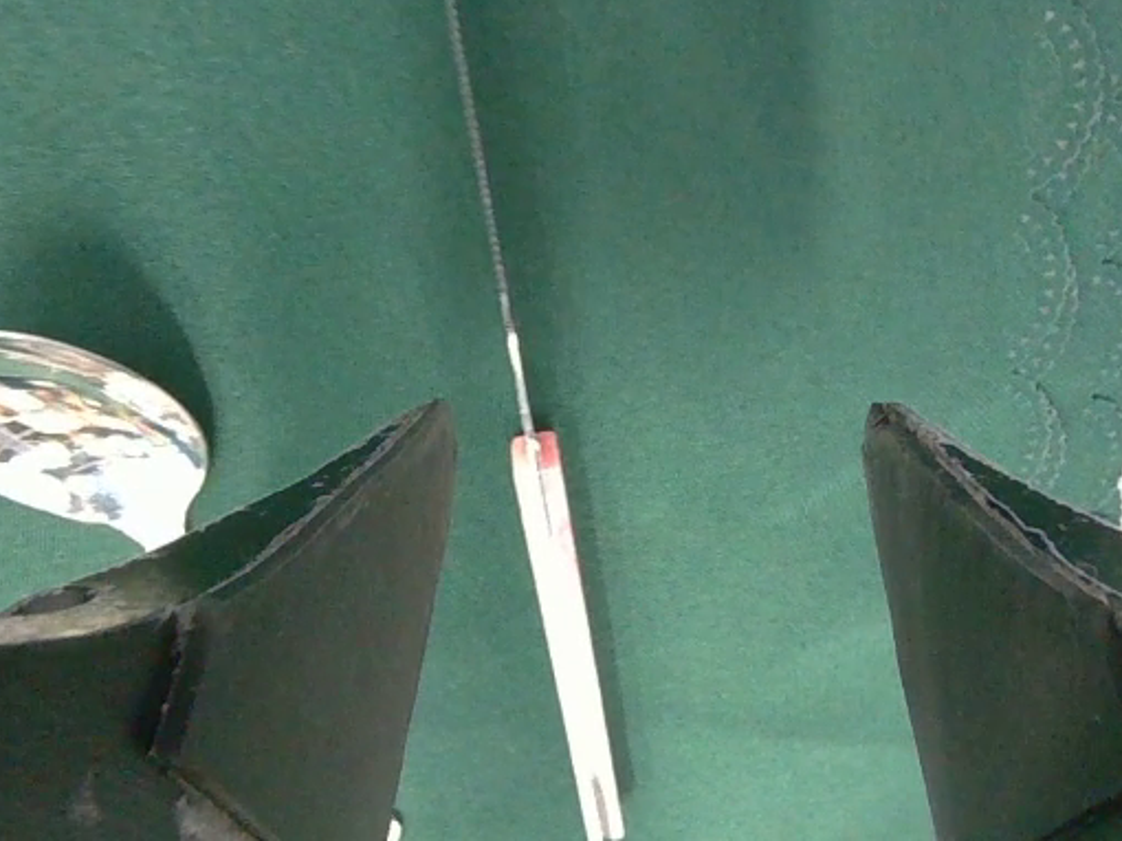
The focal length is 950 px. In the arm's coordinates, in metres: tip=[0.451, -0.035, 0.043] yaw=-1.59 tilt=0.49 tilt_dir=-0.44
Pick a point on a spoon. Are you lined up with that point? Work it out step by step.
Spoon: pixel (53, 423)
Spot straight below the gripper: (628, 344)
Offset right in the picture ≈ -0.089 m
Offset up in the picture ≈ 0.005 m (as if seen from straight overhead; perspective puts the point's pixel below the landing spot)
Picture right, in the arm's axes = (cos(yaw), sin(yaw)) = (cos(-1.59), sin(-1.59)) = (-0.019, -1.000)
Picture up, in the arm's axes = (-sin(yaw), cos(yaw)) = (1.000, -0.019)
Move = offset right * picture right + offset up * picture up = -0.089 * (-0.019, -1.000) + 0.005 * (1.000, -0.019) = (0.007, 0.089) m
Goal = tip + move = (0.451, -0.035) + (0.007, 0.089) = (0.458, 0.054) m
Length of the move = sqrt(0.007^2 + 0.089^2) = 0.089 m
Lined up (within 0.02 m)? 0.089 >= 0.02, so no
